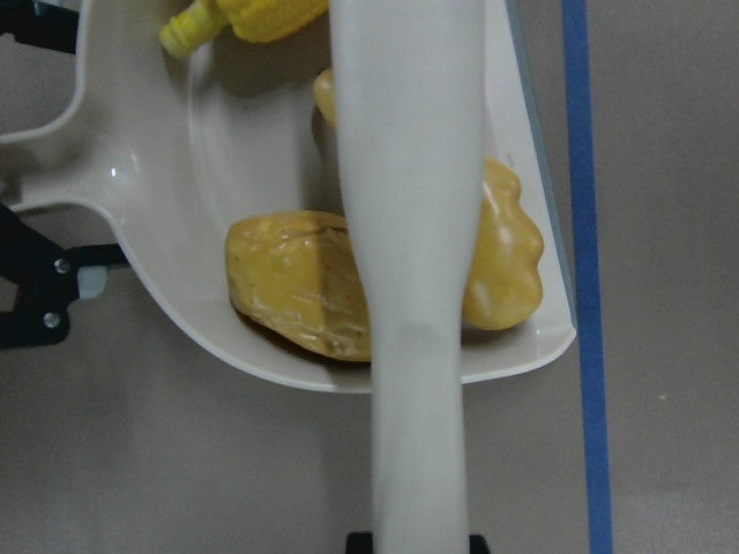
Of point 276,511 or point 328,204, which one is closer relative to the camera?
point 328,204

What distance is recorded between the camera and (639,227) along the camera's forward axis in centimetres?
23.0

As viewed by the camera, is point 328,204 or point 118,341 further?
point 118,341

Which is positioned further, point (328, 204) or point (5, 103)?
point (5, 103)

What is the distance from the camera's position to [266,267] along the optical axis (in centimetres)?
20.7

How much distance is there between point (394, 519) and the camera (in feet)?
0.404

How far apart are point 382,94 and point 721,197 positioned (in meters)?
0.173

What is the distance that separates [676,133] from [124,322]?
0.273 metres

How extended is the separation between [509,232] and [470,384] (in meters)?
0.080

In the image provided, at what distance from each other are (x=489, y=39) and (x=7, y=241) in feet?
0.652

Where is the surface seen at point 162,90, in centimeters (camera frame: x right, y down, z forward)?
(-9.3, -8.3, 23.9)

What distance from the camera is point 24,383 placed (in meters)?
0.286

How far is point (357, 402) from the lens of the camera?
0.258 m

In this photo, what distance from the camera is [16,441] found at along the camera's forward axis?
29.1 centimetres

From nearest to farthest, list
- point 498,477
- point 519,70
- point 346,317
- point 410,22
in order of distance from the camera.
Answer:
1. point 410,22
2. point 346,317
3. point 519,70
4. point 498,477

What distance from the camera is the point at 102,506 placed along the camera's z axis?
0.286m

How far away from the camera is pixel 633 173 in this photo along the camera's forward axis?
9.00 inches

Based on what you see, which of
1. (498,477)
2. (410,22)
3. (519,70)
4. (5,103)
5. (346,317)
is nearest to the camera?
(410,22)

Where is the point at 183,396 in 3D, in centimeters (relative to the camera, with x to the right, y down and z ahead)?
(-9.6, 6.2, 27.2)

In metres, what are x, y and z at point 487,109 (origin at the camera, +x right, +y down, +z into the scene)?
(0.051, -0.072, 0.233)

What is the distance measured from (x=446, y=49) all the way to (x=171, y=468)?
0.810 feet

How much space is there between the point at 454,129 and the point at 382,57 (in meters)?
0.024

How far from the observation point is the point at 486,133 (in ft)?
0.768
